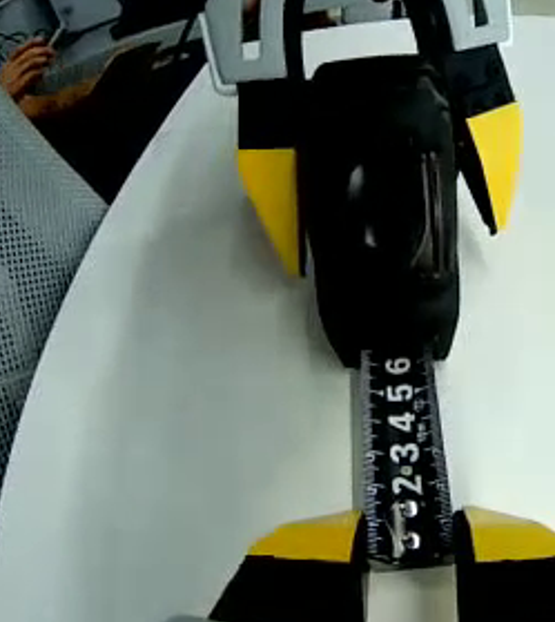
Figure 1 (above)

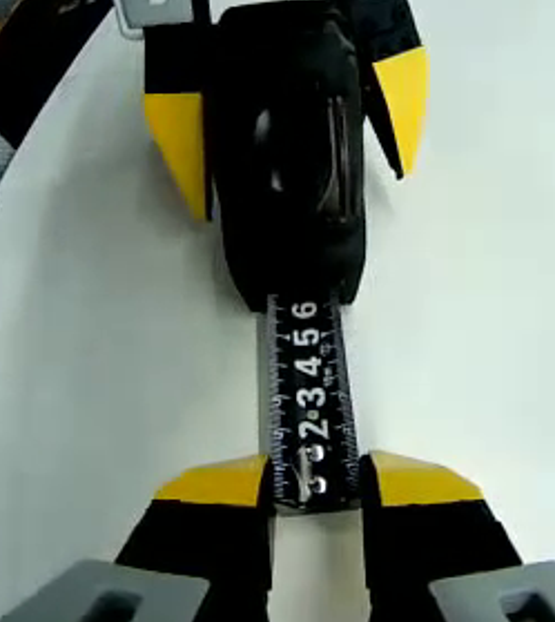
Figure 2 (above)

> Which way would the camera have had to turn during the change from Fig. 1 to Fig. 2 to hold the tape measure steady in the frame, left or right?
left
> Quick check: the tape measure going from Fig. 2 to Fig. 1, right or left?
right
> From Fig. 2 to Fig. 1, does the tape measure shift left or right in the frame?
right
